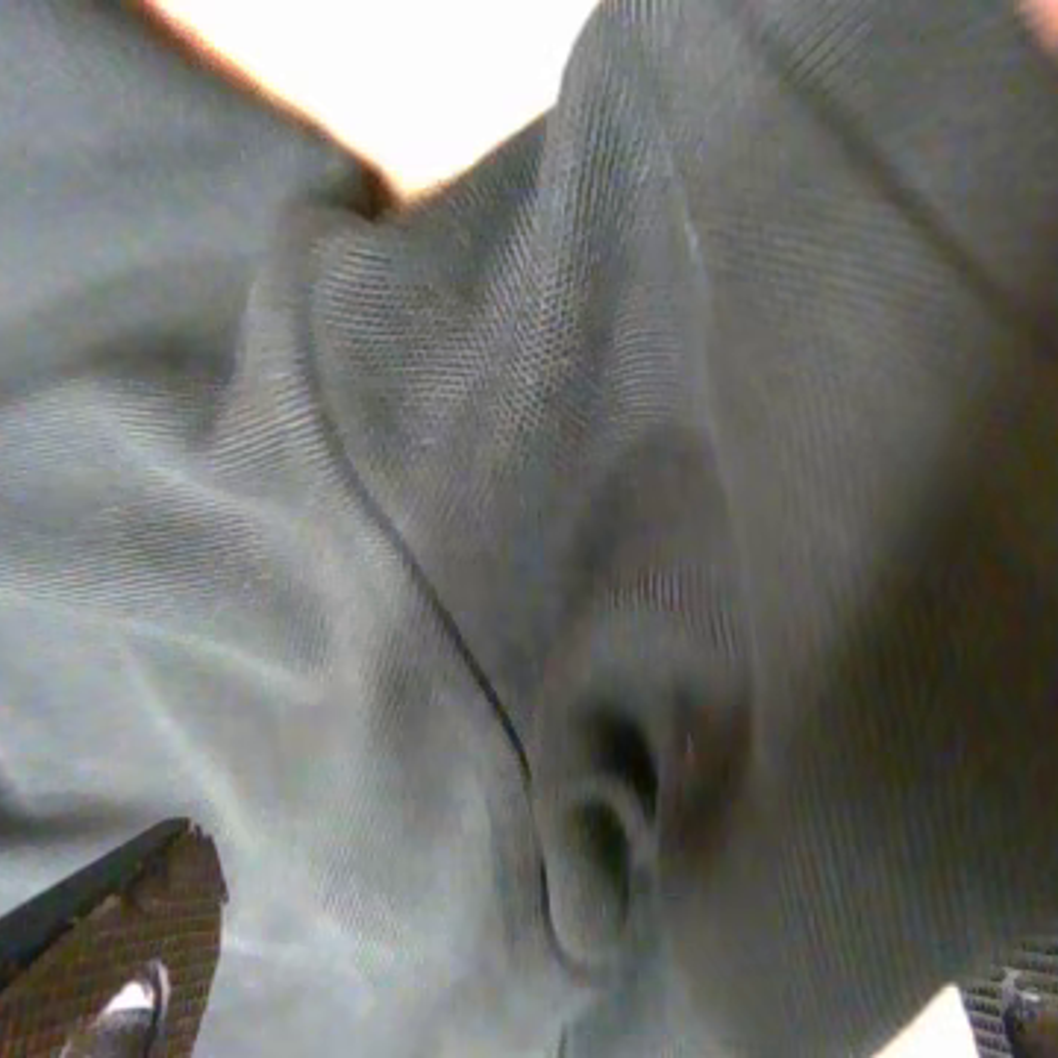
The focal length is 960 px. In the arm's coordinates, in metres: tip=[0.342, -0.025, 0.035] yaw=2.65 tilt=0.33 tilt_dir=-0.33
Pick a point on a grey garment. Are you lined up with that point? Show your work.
Grey garment: pixel (110, 524)
Going straight down, the gripper lands at: (698, 611)
Offset right in the picture: about -0.108 m
Offset up in the picture: about -0.004 m
Picture right, in the arm's axes = (cos(yaw), sin(yaw)) = (cos(2.65), sin(2.65)) = (-0.882, 0.472)
Picture up, in the arm's axes = (-sin(yaw), cos(yaw)) = (-0.472, -0.882)
Move = offset right * picture right + offset up * picture up = -0.108 * (-0.882, 0.472) + (-0.004) * (-0.472, -0.882) = (0.097, -0.047) m
Goal = tip + move = (0.342, -0.025) + (0.097, -0.047) = (0.439, -0.072) m
Length of the move = sqrt(0.097^2 + (-0.047)^2) = 0.108 m
Lined up (within 0.02 m)? 0.108 >= 0.02, so no
